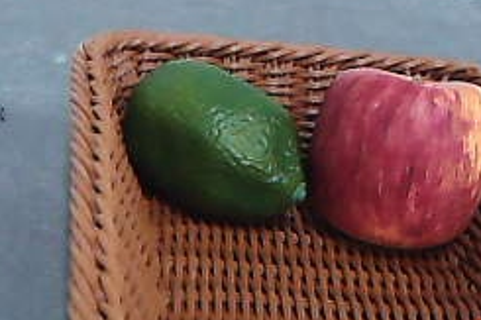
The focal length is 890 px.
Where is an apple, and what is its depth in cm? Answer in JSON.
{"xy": [403, 152], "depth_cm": 33.2}
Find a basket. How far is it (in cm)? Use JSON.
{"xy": [171, 287], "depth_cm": 33.3}
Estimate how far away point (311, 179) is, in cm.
36.7
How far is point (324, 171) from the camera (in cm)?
35.5
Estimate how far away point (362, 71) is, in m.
0.355
